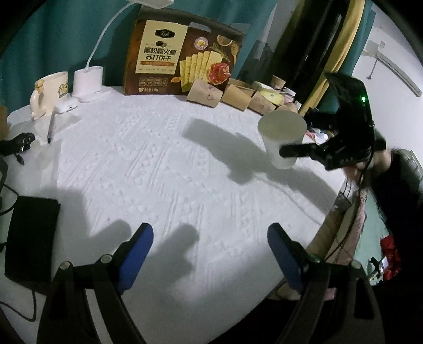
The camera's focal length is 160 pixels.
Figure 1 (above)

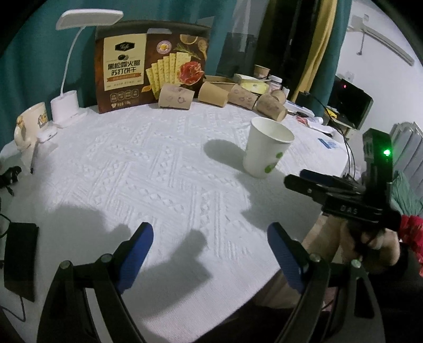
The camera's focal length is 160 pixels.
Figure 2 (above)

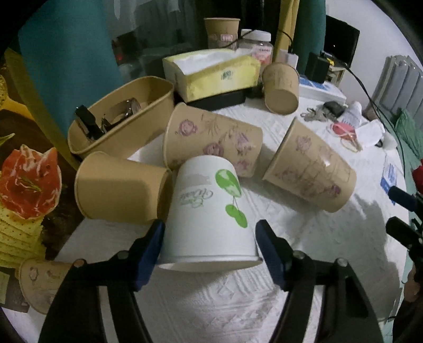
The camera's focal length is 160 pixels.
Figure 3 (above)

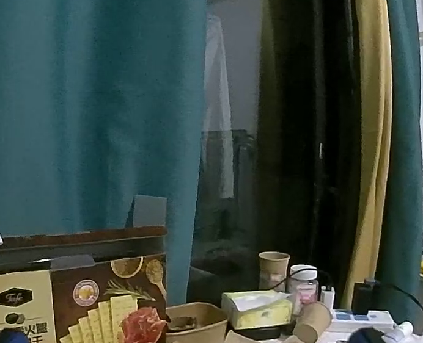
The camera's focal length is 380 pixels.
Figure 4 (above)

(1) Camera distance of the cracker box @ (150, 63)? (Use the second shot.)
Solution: 33 centimeters.
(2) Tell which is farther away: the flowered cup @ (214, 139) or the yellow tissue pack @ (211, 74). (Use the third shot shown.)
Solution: The yellow tissue pack.
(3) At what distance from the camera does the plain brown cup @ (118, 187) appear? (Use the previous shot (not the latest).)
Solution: 12 centimeters.
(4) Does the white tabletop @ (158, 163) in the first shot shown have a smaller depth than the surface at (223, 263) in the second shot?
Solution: No.
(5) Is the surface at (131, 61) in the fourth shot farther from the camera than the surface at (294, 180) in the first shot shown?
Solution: Yes.
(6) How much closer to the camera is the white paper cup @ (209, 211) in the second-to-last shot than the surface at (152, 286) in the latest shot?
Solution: 48 centimeters.
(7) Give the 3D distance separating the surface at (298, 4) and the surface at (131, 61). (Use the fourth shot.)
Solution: 102 centimeters.
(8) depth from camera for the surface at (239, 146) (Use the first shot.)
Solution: 32 centimeters.
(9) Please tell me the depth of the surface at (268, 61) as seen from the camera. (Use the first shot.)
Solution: 107 centimeters.
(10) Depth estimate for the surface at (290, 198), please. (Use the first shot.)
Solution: 26 centimeters.
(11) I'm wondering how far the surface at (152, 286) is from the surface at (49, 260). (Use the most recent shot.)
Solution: 18 centimeters.
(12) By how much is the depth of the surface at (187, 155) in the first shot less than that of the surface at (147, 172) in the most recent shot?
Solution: 42 centimeters.
